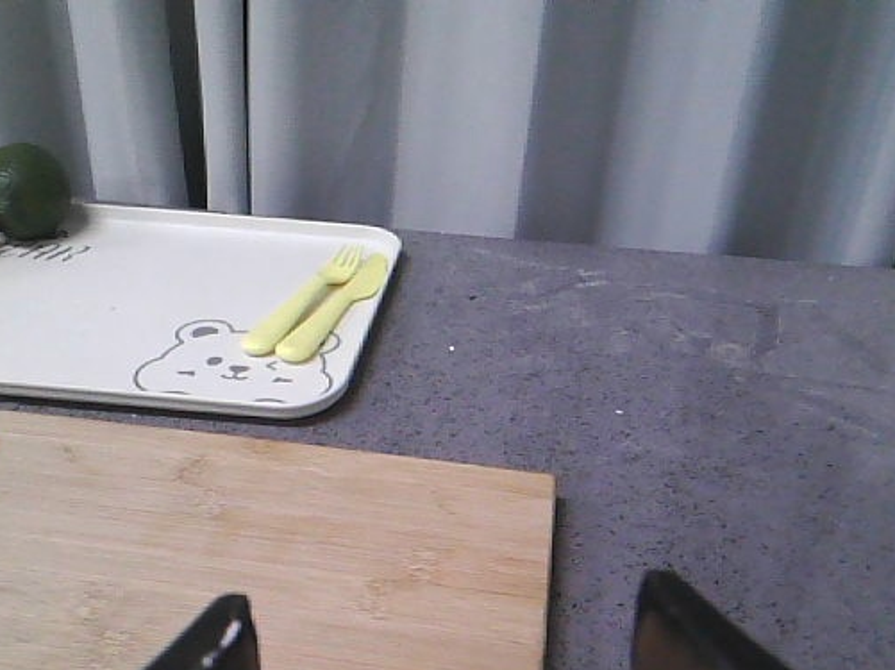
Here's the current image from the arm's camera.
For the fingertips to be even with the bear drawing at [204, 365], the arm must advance 401 mm.
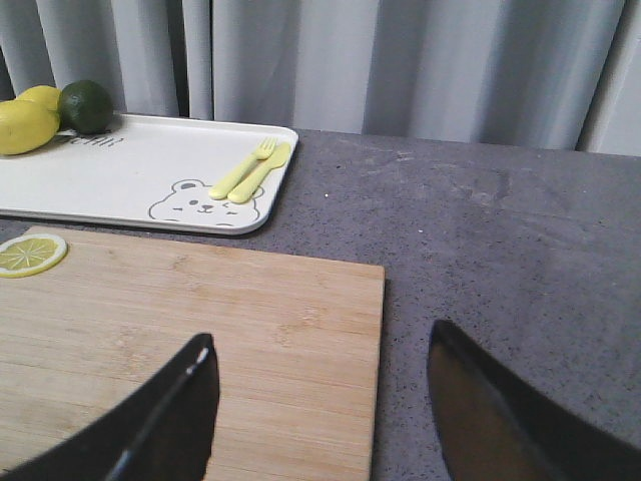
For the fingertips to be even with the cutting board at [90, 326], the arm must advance 209 mm.
